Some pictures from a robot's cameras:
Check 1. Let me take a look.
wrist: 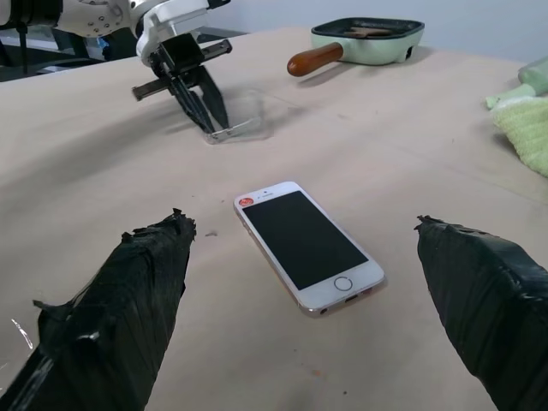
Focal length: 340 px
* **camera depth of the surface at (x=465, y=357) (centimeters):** 7.6
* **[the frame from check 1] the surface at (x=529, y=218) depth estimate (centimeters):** 22.7
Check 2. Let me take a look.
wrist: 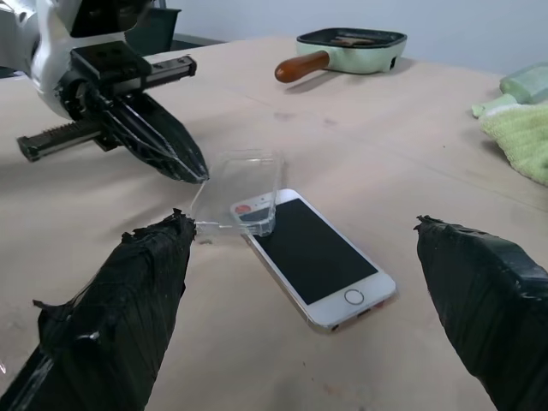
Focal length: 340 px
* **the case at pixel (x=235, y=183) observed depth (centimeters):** 27.1
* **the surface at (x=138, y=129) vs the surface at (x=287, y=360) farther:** surface at (x=138, y=129)
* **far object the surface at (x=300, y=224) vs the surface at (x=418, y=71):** surface at (x=418, y=71)
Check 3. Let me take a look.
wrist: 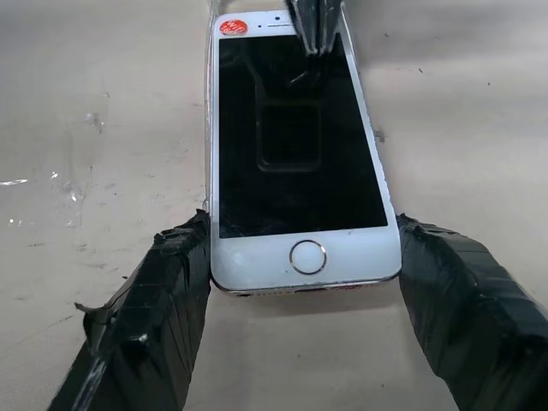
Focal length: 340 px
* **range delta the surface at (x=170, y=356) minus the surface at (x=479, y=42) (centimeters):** -7.7
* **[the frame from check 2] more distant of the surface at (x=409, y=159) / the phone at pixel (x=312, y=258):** surface at (x=409, y=159)
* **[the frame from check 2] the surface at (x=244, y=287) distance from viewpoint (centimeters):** 18.9
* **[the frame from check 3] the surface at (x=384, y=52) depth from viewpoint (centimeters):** 13.7
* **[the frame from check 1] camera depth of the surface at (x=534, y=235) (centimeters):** 21.3
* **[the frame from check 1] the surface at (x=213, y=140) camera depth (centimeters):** 33.6
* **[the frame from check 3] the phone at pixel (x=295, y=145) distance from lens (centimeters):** 11.2
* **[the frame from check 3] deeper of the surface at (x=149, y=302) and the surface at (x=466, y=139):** surface at (x=466, y=139)
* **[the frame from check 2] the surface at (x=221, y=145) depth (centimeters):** 32.3
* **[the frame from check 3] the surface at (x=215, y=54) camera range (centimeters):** 13.1
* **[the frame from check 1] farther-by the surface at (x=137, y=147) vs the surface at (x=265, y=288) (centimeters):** 14.2
